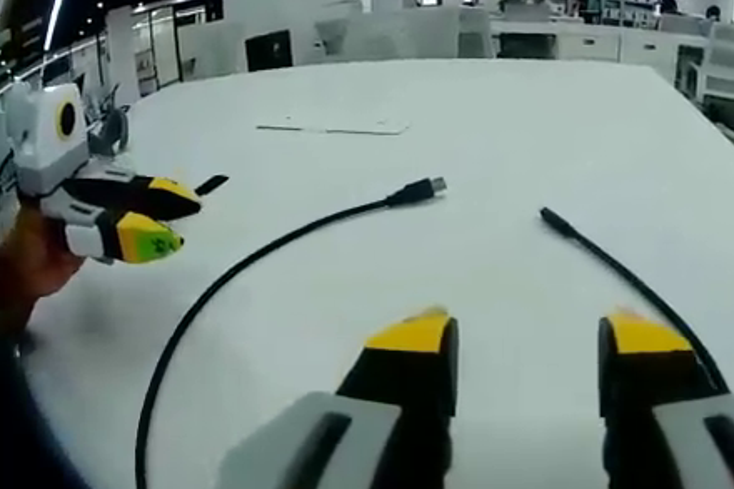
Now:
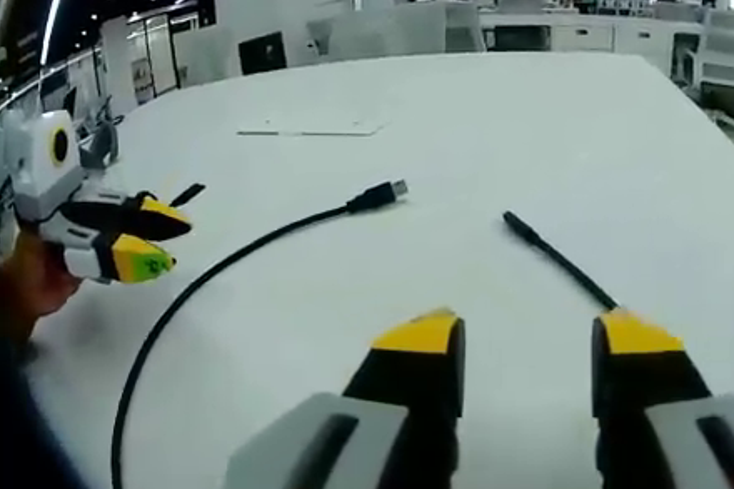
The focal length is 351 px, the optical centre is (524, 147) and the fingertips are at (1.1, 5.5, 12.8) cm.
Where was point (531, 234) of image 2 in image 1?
[568, 229]
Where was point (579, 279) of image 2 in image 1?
[622, 274]
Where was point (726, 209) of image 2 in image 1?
out of view
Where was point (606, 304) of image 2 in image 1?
[641, 295]
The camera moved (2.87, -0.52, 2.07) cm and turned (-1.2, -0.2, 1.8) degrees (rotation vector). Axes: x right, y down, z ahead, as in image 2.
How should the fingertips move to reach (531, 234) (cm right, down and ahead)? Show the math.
In image 1: (568, 229)
Lens distortion: small
With the camera's turn undone = (568, 229) rotated by (1.2, 0.2, -1.8) degrees = (571, 220)
Disparity in x = 571 - 531 = 40 px
Pixels from centre = 571 - 524 = 47 px
Depth = (focal length × move right - pixels from centre × move ahead) / disparity = (351 × 2.87 - 47 × 2.07) / 40 = (1007.37 - 97.29) / 40 = 910.08 / 40 = 22.8 cm
Right of the camera ≈ 0.5 cm
Down from the camera ≈ 5.8 cm
From the fingertips = (right, down, depth) - fingertips = (0.5, 5.8, 22.8) - (1.1, 5.5, 12.8) = (-0.6, 0.3, 10.0) cm
Would closing now pinch that exact spot? no
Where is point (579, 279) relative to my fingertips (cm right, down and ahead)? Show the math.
In image 1: (622, 274)
Lens distortion: too large to triangulate
Depth ≈ 19.1 cm
Right of the camera ≈ 3.2 cm
Down from the camera ≈ 7.6 cm
From the fingertips = (right, down, depth) - fingertips = (3.2, 7.6, 19.1) - (1.1, 5.5, 12.8) = (2.1, 2.1, 6.3) cm
Would closing now pinch that exact spot? no
